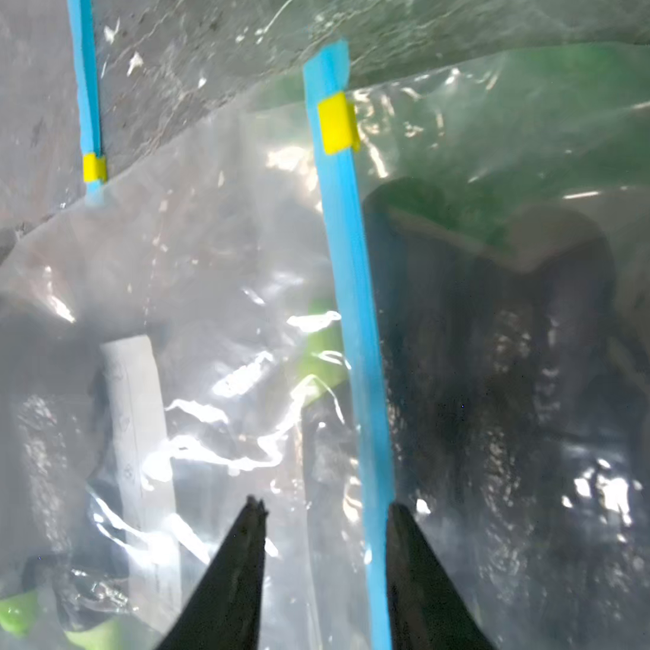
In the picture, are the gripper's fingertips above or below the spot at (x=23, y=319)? below
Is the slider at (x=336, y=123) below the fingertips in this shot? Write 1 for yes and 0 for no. 0
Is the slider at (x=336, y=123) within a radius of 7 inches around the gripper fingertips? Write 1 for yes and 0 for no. 1
